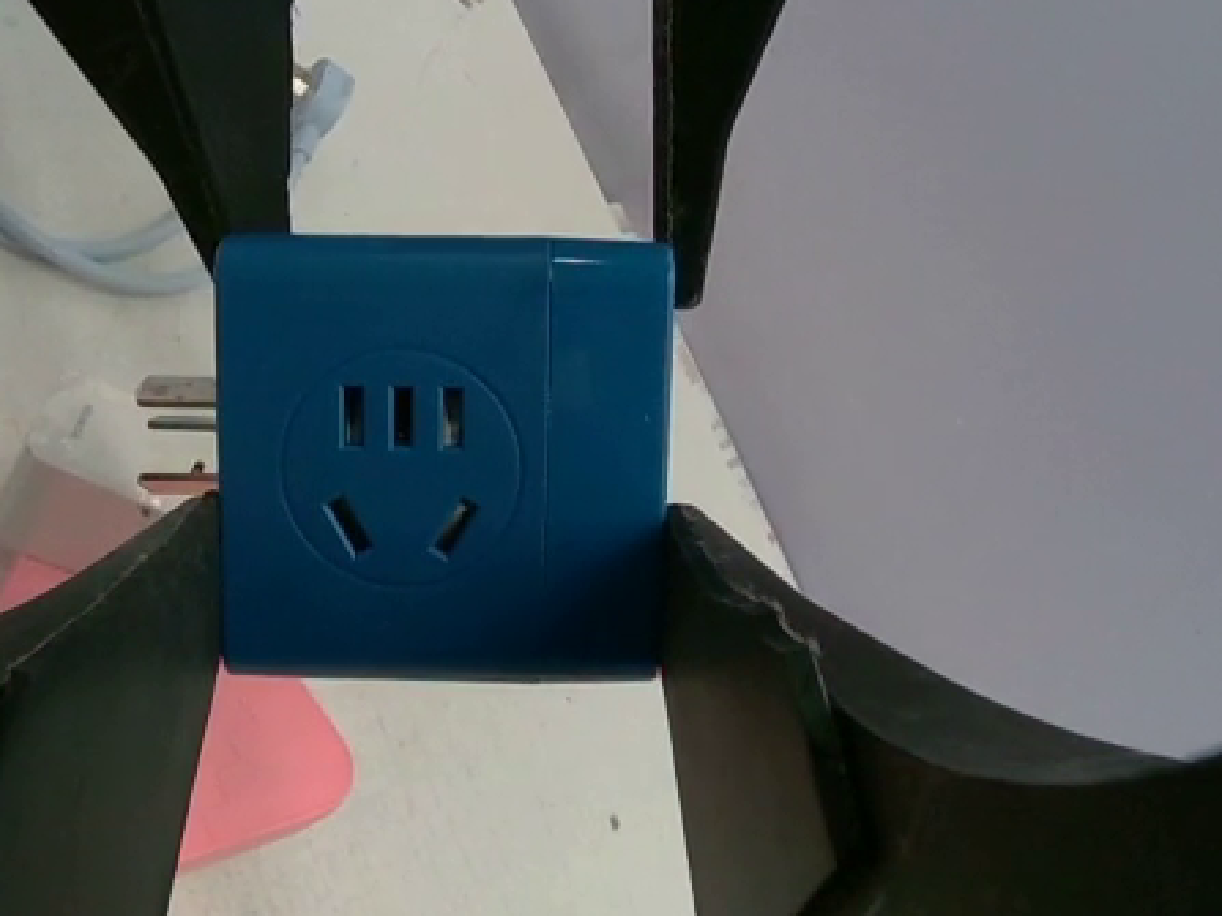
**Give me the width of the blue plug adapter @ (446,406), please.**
The breadth of the blue plug adapter @ (446,406) is about 2 inches.

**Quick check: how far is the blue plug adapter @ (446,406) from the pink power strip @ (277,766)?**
The estimated distance from the pink power strip @ (277,766) to the blue plug adapter @ (446,406) is 8 inches.

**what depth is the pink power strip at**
The z-distance from the camera to the pink power strip is 12 inches.

